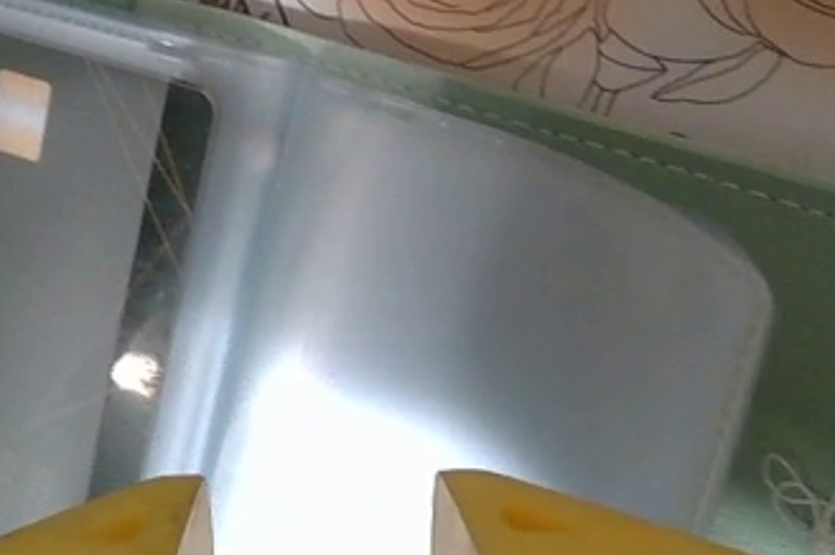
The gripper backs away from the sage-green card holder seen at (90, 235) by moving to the right.
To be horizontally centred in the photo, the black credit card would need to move right.
